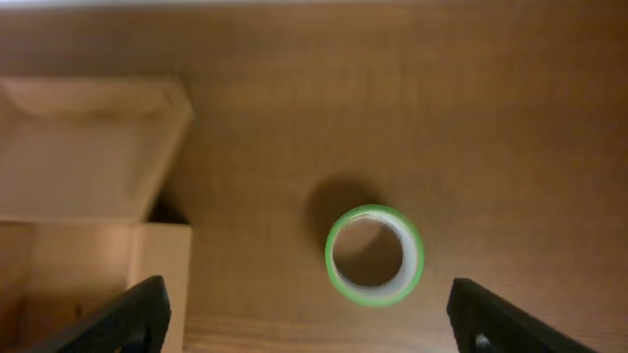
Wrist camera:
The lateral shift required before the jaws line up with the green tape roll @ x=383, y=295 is 7 cm to the right.
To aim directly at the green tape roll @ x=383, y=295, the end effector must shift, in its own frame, down.
